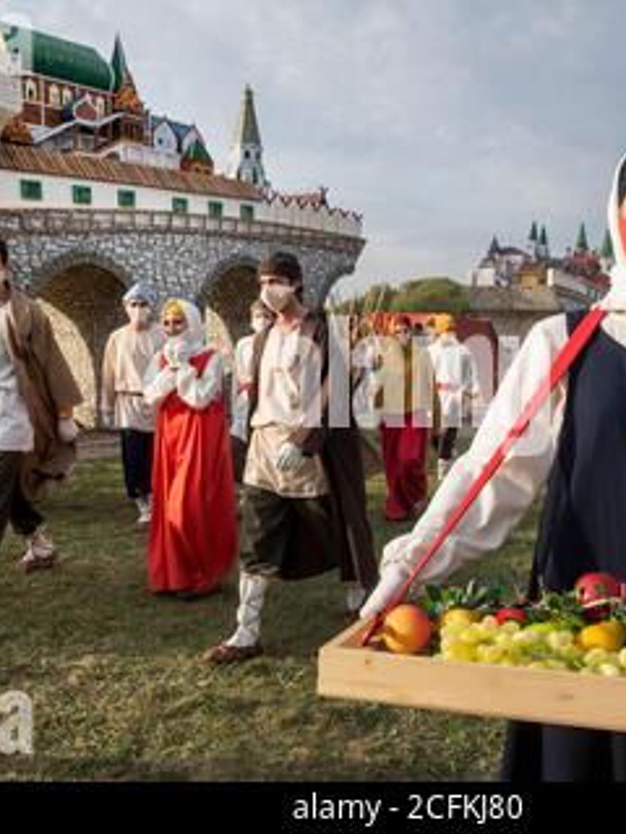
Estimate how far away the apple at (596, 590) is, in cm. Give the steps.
Edge pixels: (574, 591), (622, 584)
Real size ≈ 12.0 cm
Size in pixels = √((622 - 574)² + (591 - 584)²) = 49 px
Focal length ≈ 890 px
Distance from the camera = focal length × real size / size in pixels = 890 × 12.0 / 49 = 218.0 cm
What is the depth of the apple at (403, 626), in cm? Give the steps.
Edge pixels: (380, 630), (432, 630)
Real size ≈ 12.1 cm
Size in pixels = 432 - 380 = 52 px
Distance from the camera = focal length × real size / size in pixels = 890 × 12.1 / 52 = 207.1 cm
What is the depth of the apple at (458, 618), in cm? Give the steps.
Edge pixels: (440, 617), (480, 616)
Real size ≈ 9.7 cm
Size in pixels = √((480 - 440)² + (617 - 616)²) = 40 px
Distance from the camera = focal length × real size / size in pixels = 890 × 9.7 / 40 = 215.8 cm
